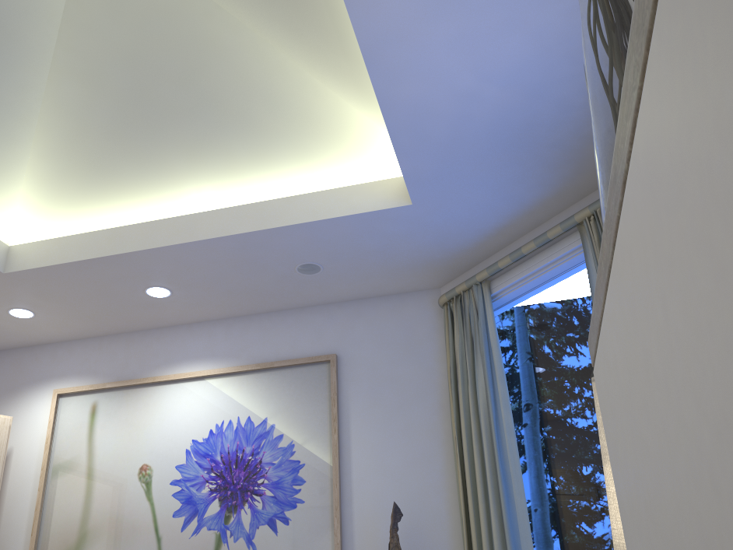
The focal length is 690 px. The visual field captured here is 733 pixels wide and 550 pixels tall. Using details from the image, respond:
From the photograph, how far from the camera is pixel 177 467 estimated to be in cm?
353

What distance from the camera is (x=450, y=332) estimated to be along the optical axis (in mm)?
3371

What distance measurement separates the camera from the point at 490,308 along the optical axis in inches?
126

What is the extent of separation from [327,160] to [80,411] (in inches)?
80.4

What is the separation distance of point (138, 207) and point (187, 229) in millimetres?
355

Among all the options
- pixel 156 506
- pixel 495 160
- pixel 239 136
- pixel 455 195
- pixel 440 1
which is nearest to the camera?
pixel 440 1

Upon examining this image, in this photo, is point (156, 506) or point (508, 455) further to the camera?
point (156, 506)

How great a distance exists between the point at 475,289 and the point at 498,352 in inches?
13.3

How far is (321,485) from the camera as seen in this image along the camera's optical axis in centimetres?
331

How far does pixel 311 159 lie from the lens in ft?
10.2

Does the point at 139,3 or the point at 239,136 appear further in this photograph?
the point at 239,136

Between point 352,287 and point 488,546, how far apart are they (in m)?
1.44

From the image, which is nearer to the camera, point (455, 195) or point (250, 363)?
point (455, 195)

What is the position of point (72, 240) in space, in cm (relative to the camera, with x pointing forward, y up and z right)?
(328, 16, -140)

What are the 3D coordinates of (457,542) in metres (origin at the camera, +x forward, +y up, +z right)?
(3.06, -1.21, 0.41)

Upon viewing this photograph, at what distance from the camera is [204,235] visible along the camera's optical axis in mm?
3108

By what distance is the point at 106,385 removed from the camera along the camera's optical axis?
383 cm

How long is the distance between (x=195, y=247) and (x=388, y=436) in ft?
4.24

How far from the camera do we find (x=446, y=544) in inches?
121

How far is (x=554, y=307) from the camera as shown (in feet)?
9.93

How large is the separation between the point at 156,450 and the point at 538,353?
2047 millimetres

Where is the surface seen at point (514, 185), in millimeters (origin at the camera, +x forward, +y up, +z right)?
(2824, 362, 602)

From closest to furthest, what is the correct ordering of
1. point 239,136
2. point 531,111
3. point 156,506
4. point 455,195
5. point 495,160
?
point 531,111
point 495,160
point 455,195
point 239,136
point 156,506
